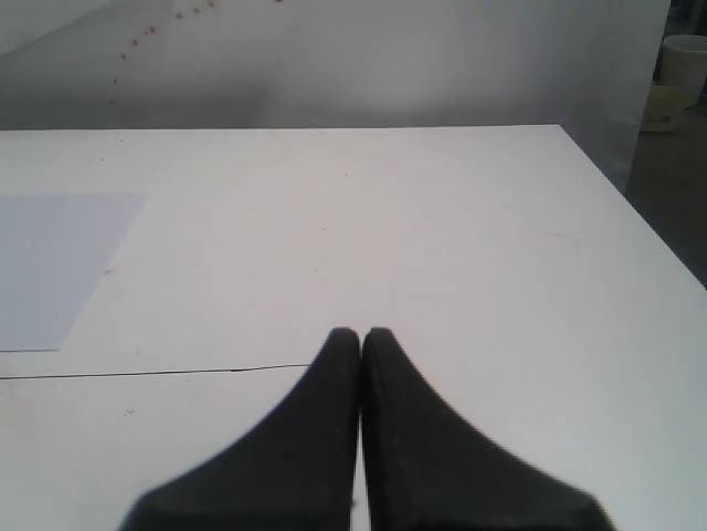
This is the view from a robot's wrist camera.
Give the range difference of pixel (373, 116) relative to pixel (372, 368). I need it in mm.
That's about 636 millimetres.
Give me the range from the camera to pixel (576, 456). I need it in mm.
Its depth is about 299 millimetres.
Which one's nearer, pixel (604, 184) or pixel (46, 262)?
Pixel (46, 262) is closest.
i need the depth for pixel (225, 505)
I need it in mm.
It's roughly 53 millimetres from the lens.
